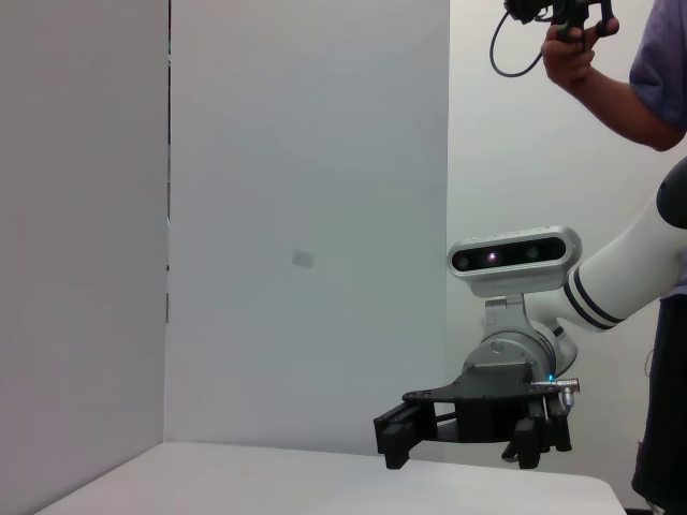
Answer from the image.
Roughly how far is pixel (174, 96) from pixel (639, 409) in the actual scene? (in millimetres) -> ~1682 millimetres.
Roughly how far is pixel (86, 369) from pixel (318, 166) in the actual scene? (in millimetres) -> ~400 millimetres.
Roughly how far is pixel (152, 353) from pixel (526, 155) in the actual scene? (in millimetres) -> ~1477 millimetres.
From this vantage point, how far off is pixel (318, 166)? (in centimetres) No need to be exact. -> ~92 centimetres.
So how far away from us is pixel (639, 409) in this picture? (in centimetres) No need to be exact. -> ~198 centimetres.
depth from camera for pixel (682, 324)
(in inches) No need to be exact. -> ~38 inches.
